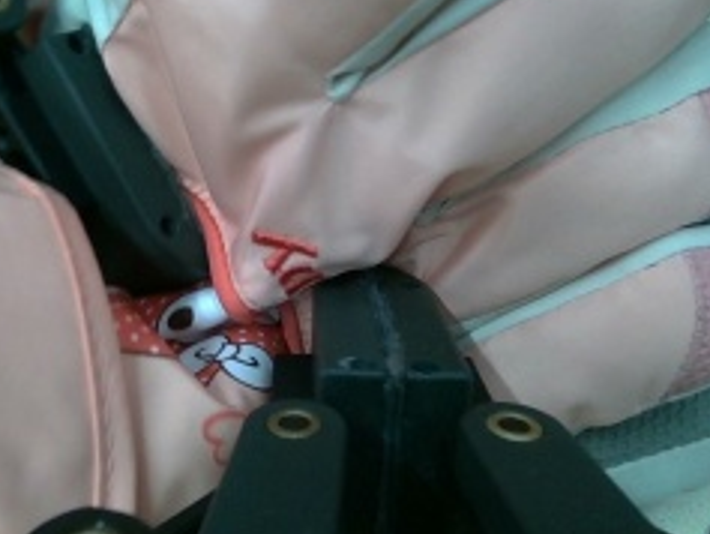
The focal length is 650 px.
real distance point (73, 211) to point (489, 499) (cm): 7.2
point (73, 211) camera range (cm): 9.6
point (298, 127) observed depth (cm): 9.1
more distant: point (489, 499) or point (486, 85): point (486, 85)
